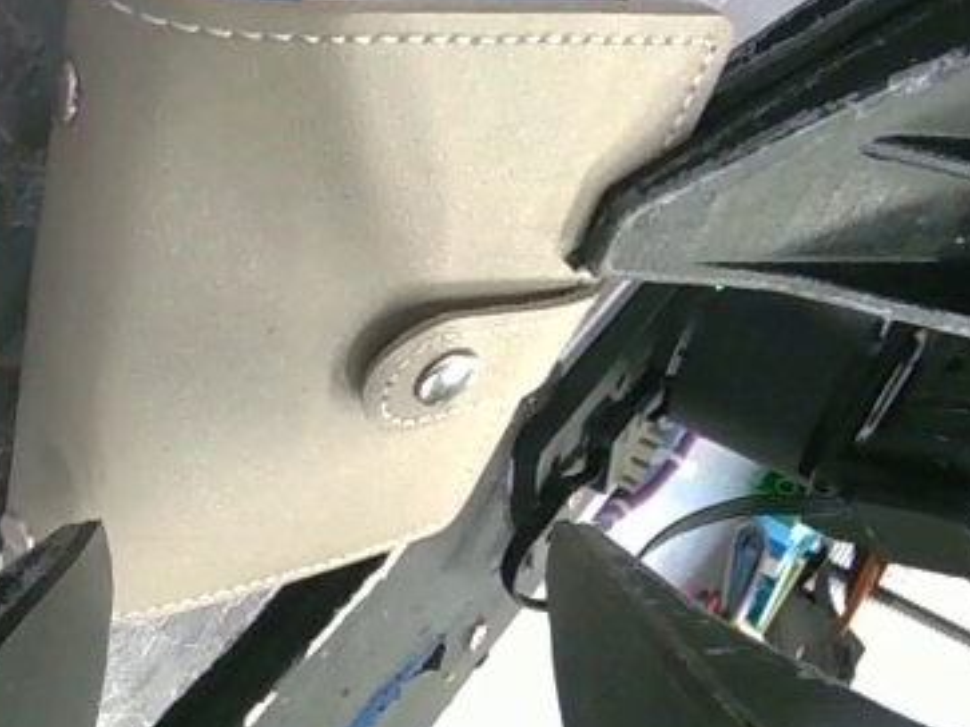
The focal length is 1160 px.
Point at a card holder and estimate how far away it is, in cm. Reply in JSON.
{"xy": [367, 92], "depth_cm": 12.0}
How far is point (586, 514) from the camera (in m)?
0.413
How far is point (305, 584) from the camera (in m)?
0.294
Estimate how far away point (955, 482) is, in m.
0.331
